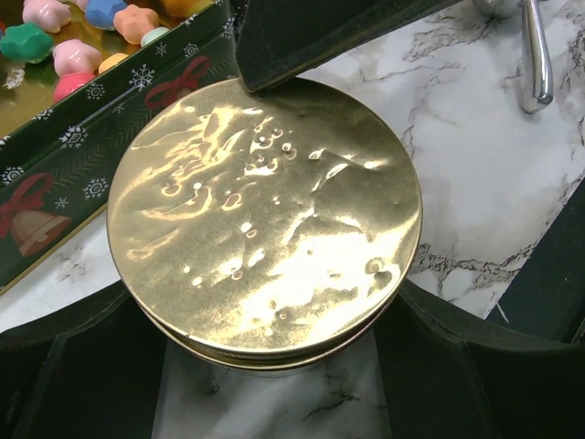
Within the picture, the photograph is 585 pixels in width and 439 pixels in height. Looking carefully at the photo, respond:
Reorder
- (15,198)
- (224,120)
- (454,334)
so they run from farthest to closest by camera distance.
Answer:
(15,198) → (224,120) → (454,334)

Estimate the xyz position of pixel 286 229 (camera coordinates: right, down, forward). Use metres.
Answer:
(-0.002, 0.001, 0.089)

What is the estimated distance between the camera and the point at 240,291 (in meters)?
0.082

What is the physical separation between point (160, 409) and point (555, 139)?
22.3cm

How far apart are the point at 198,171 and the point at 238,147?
0.013 metres

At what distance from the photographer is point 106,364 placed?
8.0cm

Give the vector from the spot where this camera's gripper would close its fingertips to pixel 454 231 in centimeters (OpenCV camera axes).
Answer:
(8.0, -1.5, 1.4)

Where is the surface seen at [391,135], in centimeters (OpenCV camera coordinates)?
(2.7, -2.5, 10.1)

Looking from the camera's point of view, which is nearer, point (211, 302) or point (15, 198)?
point (211, 302)

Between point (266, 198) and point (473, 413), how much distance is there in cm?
6.3

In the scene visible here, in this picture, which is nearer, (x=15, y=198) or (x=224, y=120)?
(x=224, y=120)

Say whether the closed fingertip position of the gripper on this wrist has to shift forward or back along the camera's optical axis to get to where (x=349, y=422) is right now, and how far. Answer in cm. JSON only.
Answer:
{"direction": "back", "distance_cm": 2.1}

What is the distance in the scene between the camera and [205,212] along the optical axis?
0.296 ft

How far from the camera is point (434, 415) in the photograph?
7.7 cm

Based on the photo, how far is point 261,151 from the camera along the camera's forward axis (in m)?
0.098

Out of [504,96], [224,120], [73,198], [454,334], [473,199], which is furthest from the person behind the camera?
[504,96]

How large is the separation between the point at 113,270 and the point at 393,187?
121 millimetres

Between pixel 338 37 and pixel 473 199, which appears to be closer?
pixel 338 37

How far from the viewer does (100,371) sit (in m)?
0.077

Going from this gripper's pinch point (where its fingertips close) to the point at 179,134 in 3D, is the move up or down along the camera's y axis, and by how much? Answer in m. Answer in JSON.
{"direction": "up", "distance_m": 0.044}

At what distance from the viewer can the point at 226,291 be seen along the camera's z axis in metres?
0.082

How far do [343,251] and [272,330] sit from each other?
25mm

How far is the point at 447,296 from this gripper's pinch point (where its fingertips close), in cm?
7.2

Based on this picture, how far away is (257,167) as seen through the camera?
0.314 feet

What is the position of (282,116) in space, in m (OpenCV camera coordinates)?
(-0.003, -0.031, 0.103)

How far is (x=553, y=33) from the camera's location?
22.8 centimetres
